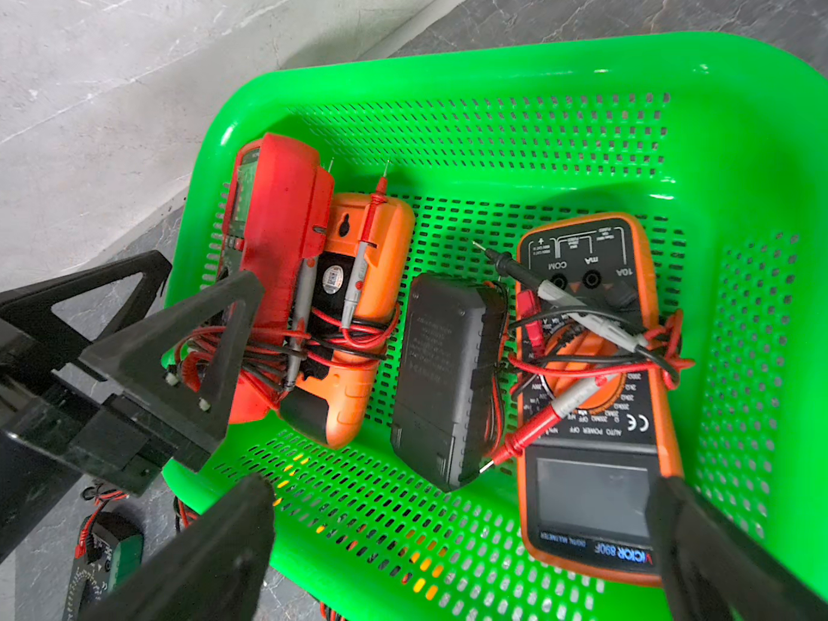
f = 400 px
Decreasing the gripper's distance from the Victor multimeter at (x=591, y=467) requires a lateral move to the right.
The orange multimeter at (x=323, y=405) is placed, relative to the Victor multimeter at (x=591, y=467), to the left in this shot.
In image coordinates, the gripper lies on the following side of the bright green basket at (x=694, y=131): left.
